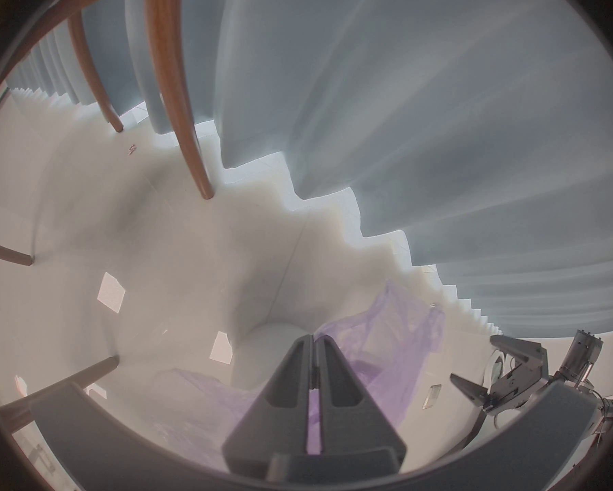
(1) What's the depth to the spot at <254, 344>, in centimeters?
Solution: Estimated at 32.0cm.
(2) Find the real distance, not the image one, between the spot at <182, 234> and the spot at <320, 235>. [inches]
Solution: Best guess: 12.2in.
